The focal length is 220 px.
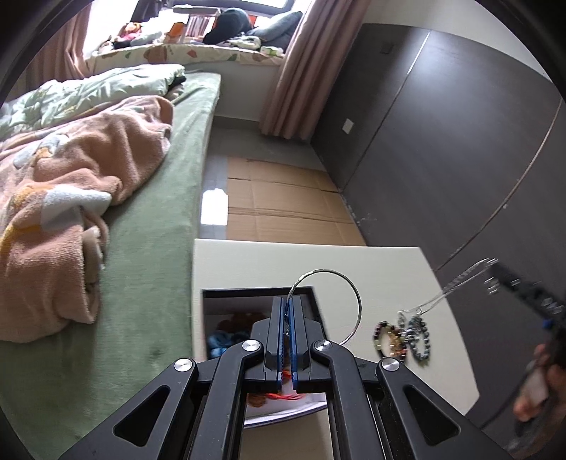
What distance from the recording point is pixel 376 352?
24.0cm

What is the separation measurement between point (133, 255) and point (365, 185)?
3.629 feet

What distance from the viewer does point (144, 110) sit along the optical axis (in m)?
0.339

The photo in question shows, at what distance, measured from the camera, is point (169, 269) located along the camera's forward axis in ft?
0.749

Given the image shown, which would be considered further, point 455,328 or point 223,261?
point 455,328

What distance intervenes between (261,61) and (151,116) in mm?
1231

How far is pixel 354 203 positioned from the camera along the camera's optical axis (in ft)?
3.846

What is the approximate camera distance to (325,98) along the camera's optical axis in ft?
4.319

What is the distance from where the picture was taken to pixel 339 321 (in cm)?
25.6

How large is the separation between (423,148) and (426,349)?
31.75 inches

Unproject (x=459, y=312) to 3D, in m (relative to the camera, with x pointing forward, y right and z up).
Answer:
(0.553, 0.610, -0.233)

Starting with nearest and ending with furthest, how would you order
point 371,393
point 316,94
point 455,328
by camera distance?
point 371,393 < point 455,328 < point 316,94

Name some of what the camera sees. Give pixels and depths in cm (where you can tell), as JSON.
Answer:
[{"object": "wire hoop", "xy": [327, 304]}, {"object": "box", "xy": [212, 300], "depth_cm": 18.0}]

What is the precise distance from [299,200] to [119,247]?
0.994 m

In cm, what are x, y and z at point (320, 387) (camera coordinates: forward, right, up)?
(6.6, 1.3, -5.1)

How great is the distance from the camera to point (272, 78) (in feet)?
3.975

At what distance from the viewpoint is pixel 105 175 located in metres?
0.230

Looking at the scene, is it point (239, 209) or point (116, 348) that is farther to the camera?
point (239, 209)
